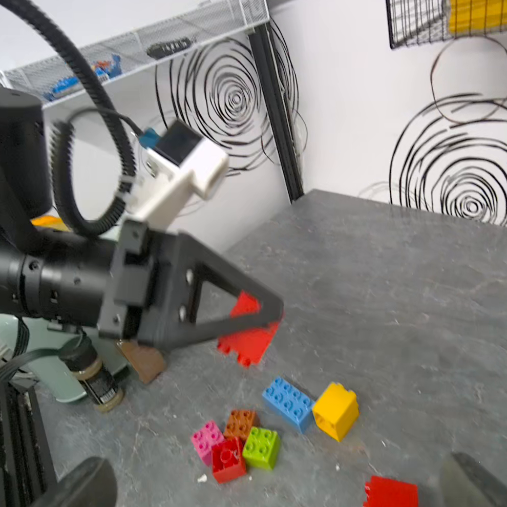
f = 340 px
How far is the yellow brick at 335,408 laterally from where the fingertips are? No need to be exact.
0.06m to the right

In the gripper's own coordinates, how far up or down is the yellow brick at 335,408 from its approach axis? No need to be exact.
0.19m down

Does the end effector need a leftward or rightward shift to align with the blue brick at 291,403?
Right

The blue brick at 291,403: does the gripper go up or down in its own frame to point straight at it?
Down

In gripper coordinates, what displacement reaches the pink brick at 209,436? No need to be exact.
0.08m to the left; 0.24m down; 0.21m forward

